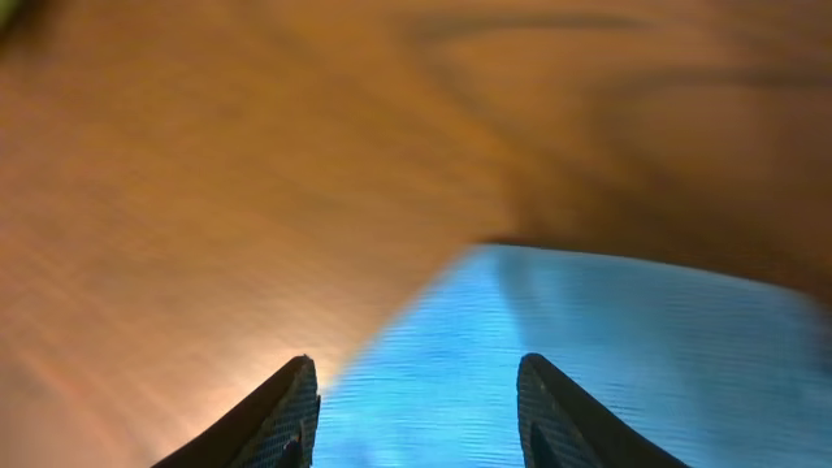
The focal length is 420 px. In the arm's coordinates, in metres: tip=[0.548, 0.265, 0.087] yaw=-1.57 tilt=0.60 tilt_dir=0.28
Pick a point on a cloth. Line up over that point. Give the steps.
Cloth: pixel (689, 345)
Where the gripper would land: (452, 341)
Offset right in the picture ≈ 0.095 m
Offset up in the picture ≈ 0.001 m
Picture right, in the arm's axes = (cos(yaw), sin(yaw)) = (cos(-1.57), sin(-1.57)) = (0.001, -1.000)
Picture up, in the arm's axes = (-sin(yaw), cos(yaw)) = (1.000, 0.001)
Move = offset right × picture right + offset up × picture up = 0.095 × (0.001, -1.000) + 0.001 × (1.000, 0.001) = (0.001, -0.095) m
Goal = tip + move = (0.548, 0.265) + (0.001, -0.095) = (0.549, 0.170) m
Length of the move = √(0.001² + (-0.095)²) = 0.095 m
Already lined up (within 0.02 m)? 0.095 ≥ 0.02, so no
